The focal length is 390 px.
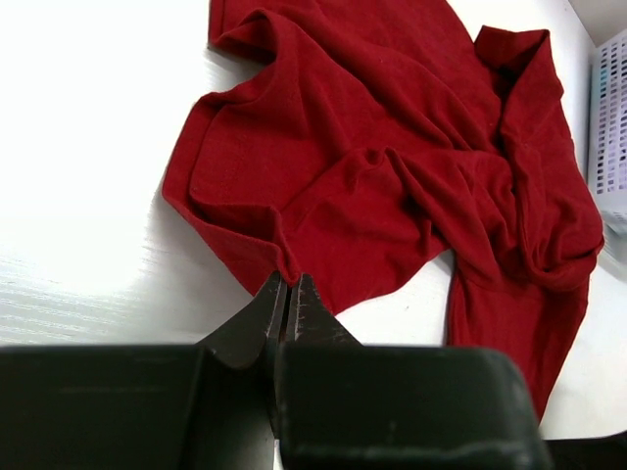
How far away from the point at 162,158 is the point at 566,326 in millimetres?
428

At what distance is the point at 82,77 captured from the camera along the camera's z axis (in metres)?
0.17

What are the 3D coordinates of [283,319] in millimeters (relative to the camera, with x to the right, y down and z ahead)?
(-6, 21, 99)

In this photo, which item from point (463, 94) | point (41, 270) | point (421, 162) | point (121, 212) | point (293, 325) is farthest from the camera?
point (463, 94)

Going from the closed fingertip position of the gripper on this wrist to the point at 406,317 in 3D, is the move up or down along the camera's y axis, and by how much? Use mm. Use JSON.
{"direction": "down", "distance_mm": 45}

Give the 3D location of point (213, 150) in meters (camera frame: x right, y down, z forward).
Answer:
(-0.050, -0.047, 0.206)

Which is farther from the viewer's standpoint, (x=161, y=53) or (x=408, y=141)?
(x=408, y=141)

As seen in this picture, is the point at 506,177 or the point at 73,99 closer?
the point at 73,99

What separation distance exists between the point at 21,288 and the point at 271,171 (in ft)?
0.44

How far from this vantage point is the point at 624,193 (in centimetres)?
51.5

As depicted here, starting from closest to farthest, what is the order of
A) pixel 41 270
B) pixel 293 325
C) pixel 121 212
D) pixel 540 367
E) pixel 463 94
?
pixel 293 325, pixel 41 270, pixel 121 212, pixel 463 94, pixel 540 367

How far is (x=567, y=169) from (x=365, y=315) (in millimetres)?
282

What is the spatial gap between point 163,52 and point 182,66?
11mm

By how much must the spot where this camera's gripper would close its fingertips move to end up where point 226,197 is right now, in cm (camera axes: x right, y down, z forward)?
(-3.8, -3.9, 6.0)

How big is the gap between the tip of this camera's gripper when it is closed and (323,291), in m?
0.09

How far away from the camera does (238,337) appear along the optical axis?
3.26 inches

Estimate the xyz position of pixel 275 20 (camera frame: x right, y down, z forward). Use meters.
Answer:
(-0.015, -0.112, 0.195)

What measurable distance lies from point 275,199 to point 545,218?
282 mm

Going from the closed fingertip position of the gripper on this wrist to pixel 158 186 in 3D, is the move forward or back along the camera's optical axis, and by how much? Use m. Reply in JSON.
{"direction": "forward", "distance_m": 0.042}

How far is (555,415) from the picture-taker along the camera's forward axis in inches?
17.72

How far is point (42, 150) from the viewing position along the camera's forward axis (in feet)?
0.53

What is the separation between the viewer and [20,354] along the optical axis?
0.108ft

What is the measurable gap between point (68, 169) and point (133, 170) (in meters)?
0.03

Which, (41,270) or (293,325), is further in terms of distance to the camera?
(41,270)

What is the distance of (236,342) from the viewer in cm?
8.0

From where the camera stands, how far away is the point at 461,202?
29.1 centimetres

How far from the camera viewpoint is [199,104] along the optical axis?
0.20m
